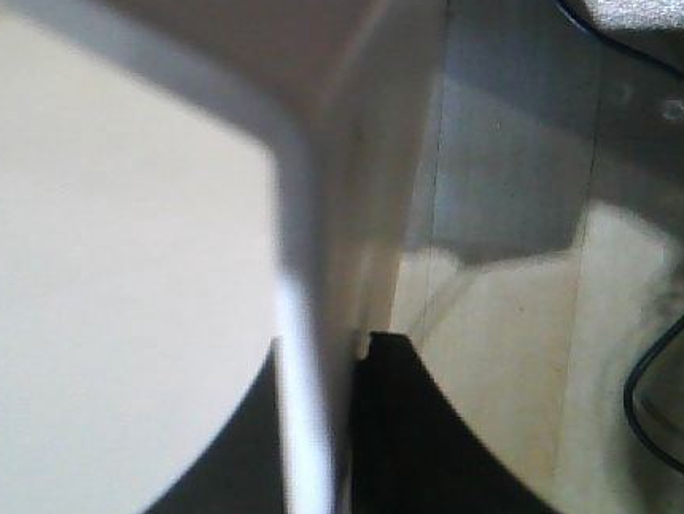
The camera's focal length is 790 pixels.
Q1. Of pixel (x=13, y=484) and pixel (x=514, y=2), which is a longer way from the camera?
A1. Between pixel (x=13, y=484) and pixel (x=514, y=2), the one lying at greater depth is pixel (x=514, y=2).

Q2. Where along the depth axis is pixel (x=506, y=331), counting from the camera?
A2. Pixel (x=506, y=331) appears at a camera distance of 0.698 metres.

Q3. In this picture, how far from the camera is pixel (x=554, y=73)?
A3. The estimated depth of pixel (x=554, y=73) from the camera is 0.632 metres.

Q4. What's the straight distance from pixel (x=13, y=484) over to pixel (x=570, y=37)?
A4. The actual distance between pixel (x=13, y=484) and pixel (x=570, y=37) is close to 0.537 metres.

